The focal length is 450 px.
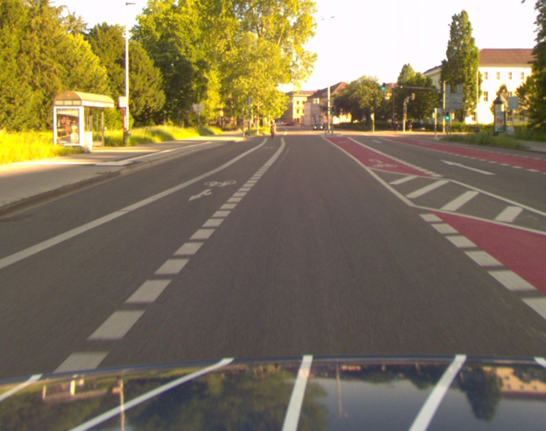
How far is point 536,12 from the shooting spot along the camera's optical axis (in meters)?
37.5

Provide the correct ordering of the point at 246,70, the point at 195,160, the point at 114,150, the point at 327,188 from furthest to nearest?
the point at 246,70 → the point at 114,150 → the point at 195,160 → the point at 327,188

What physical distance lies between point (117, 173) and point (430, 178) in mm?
9478

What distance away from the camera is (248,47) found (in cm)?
6239

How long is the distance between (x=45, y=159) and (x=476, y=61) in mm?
72887

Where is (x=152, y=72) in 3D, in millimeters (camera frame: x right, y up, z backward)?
(-17589, 20952, -65348)

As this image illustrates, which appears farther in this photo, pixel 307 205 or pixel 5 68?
pixel 5 68

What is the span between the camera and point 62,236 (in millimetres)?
7530

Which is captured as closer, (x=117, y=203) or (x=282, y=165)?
(x=117, y=203)

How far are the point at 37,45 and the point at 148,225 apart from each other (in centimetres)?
4932

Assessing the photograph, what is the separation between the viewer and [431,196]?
9550 millimetres

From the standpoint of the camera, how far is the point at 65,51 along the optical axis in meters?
51.0

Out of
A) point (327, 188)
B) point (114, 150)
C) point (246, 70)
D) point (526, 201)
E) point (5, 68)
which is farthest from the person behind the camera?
point (246, 70)

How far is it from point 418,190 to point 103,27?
214 ft

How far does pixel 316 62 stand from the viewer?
7508cm

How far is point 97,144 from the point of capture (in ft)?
86.2

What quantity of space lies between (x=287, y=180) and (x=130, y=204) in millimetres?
4476

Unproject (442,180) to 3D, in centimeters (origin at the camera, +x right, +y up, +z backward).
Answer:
(452, 91, -1170)

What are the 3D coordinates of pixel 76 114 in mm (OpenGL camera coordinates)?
(-9364, 4900, -22052)

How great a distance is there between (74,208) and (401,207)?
6.64 metres

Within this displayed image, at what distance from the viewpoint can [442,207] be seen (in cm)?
832

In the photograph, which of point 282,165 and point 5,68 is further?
point 5,68

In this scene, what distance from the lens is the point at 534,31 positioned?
3734cm
